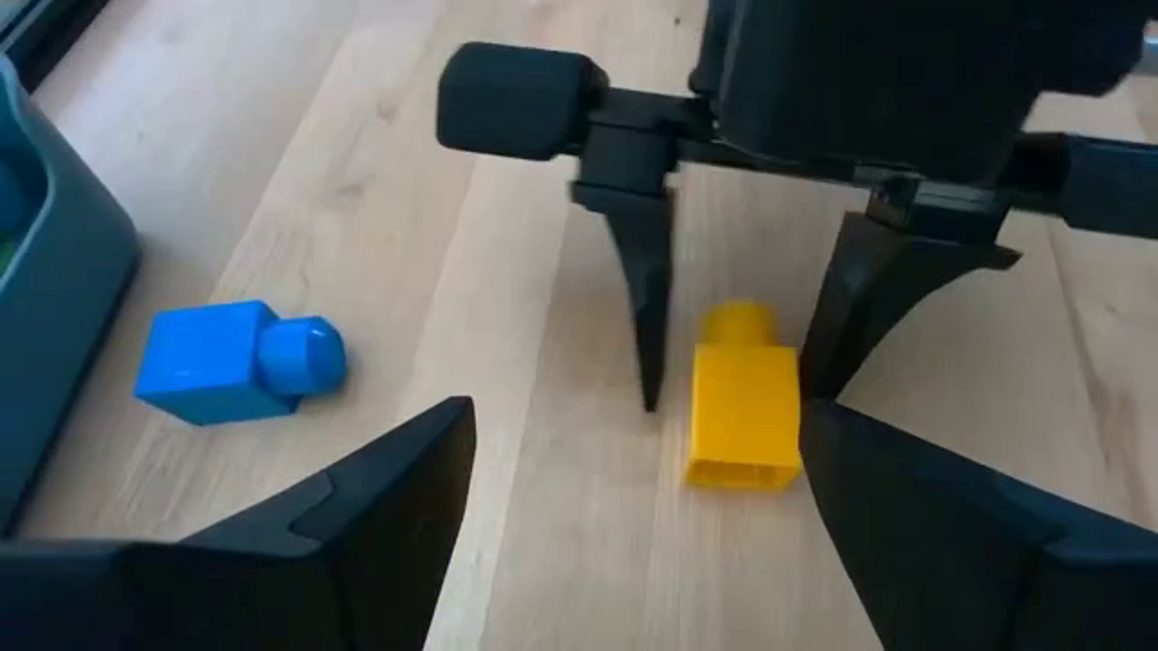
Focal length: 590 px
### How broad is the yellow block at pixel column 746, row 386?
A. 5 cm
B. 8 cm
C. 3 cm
C

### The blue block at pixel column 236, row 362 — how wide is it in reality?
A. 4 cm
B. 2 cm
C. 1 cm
A

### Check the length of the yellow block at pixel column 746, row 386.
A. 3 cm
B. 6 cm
B

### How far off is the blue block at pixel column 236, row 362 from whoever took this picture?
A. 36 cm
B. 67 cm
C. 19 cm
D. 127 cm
C

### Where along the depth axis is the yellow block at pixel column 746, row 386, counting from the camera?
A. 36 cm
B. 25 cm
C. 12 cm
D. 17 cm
D

